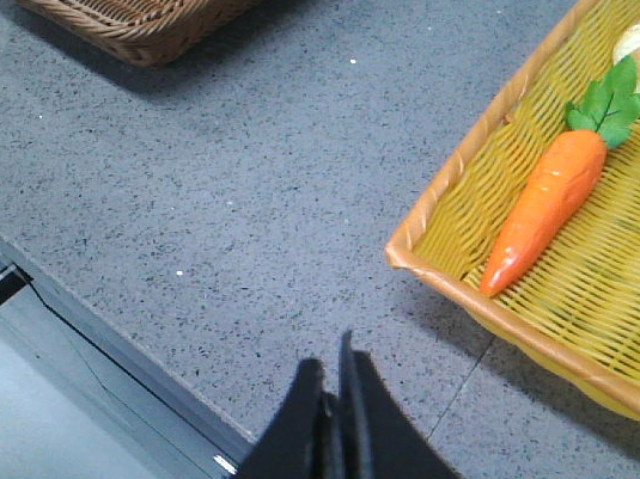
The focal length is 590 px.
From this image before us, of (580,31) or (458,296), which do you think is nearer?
(458,296)

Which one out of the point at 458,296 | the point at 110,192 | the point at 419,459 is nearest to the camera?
the point at 419,459

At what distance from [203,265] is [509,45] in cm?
33.3

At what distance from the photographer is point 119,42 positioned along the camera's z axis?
0.410 metres

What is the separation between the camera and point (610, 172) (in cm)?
41.5

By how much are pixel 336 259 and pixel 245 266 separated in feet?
0.190

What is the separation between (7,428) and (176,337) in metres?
0.879

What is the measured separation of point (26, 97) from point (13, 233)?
133 mm

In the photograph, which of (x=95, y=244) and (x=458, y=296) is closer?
(x=458, y=296)

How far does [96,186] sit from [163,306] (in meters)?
0.111

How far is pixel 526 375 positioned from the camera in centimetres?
33.4

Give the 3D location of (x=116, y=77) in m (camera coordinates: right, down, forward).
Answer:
(-0.162, -0.130, 0.475)

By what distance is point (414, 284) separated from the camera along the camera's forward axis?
1.204 feet

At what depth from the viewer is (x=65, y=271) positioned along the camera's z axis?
1.203ft

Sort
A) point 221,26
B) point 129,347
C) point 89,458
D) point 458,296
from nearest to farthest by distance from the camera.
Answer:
point 458,296, point 129,347, point 221,26, point 89,458

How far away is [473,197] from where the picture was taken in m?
0.350

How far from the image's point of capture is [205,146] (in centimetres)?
43.3

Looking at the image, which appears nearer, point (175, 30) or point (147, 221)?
point (147, 221)

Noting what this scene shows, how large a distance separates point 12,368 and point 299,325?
3.119ft

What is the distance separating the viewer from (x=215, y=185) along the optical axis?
41.2cm

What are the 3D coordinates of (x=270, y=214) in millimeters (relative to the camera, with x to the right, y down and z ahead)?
(-33, -17, 398)

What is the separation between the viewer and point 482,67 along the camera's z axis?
496mm

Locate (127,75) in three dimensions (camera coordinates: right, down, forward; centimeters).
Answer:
(-15.4, -13.1, 47.5)
